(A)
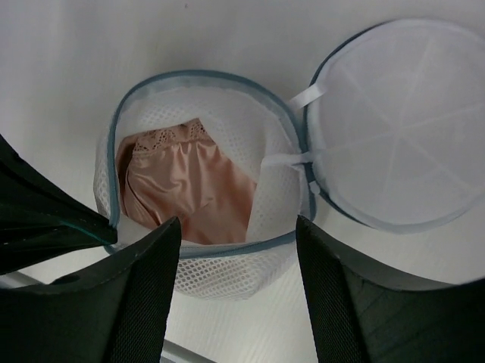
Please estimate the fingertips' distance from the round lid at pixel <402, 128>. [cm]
17.8 centimetres.

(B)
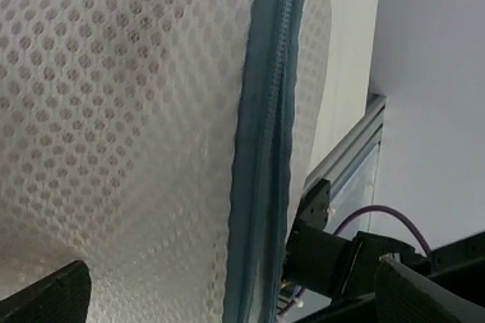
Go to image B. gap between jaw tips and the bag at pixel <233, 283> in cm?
0.9 centimetres.

